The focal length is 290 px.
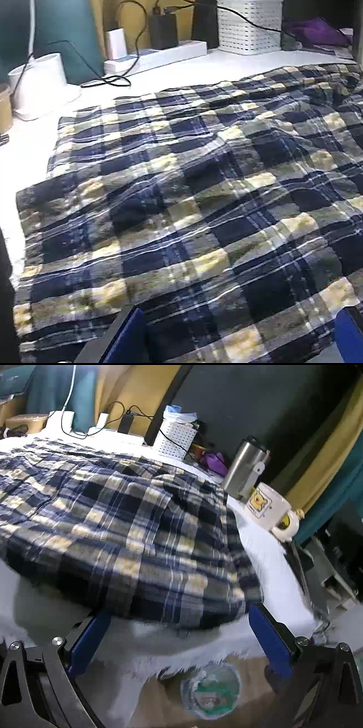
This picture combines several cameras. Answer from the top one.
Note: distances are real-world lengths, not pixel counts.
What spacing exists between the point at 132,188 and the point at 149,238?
39 millimetres

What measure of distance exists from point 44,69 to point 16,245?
0.319 m

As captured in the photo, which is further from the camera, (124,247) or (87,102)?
(87,102)

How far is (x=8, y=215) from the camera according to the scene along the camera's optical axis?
0.215 metres

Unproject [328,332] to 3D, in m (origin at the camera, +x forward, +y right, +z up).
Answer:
(0.100, 0.061, -0.062)

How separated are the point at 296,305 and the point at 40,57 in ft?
1.633

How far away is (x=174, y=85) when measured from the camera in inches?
15.93

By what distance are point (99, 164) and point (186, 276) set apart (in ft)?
0.352

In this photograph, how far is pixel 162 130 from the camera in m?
0.274

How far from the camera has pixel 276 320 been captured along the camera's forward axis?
106 millimetres

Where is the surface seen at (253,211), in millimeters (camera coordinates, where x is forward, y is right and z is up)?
(151, 38, -15)

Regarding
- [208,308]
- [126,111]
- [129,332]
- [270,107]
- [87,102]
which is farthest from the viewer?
[87,102]

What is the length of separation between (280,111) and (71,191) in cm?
19.5

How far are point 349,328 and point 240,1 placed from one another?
53.8cm

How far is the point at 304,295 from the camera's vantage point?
0.366 ft

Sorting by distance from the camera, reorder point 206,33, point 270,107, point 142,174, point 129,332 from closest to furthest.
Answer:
point 129,332
point 142,174
point 270,107
point 206,33

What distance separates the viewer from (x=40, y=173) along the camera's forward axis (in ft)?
0.845

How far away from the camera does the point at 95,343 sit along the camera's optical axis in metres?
0.082

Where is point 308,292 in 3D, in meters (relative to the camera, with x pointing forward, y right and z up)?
(0.112, 0.055, -0.048)

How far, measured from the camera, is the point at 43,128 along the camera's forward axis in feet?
1.133

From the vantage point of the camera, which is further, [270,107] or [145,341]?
[270,107]

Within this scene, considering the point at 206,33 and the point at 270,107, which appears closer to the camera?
the point at 270,107

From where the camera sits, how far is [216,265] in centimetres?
12.9
